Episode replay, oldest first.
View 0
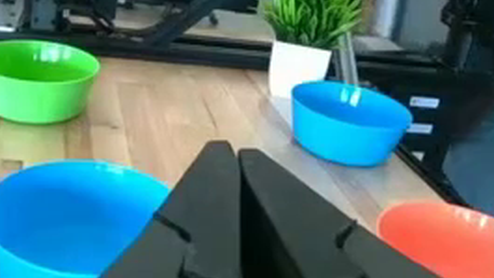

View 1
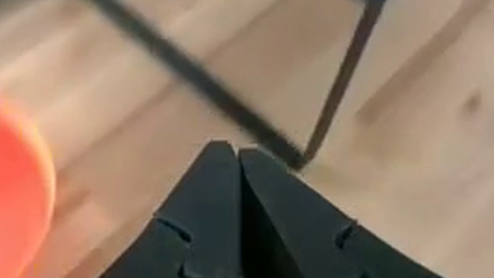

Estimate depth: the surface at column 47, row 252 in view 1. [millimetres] 303 mm
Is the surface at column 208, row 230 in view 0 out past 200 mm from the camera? nope
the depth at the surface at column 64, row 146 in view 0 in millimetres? 605 mm
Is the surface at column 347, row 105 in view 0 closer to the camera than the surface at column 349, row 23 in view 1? nope
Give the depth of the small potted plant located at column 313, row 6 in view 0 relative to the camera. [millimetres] 808 mm
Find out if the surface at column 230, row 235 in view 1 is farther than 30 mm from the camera yep
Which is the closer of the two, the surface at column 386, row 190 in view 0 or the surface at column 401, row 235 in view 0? the surface at column 401, row 235 in view 0
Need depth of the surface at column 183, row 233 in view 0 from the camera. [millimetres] 73 mm
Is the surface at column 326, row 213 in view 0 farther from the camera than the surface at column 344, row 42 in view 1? nope
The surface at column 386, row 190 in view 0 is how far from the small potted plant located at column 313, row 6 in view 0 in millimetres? 277 mm
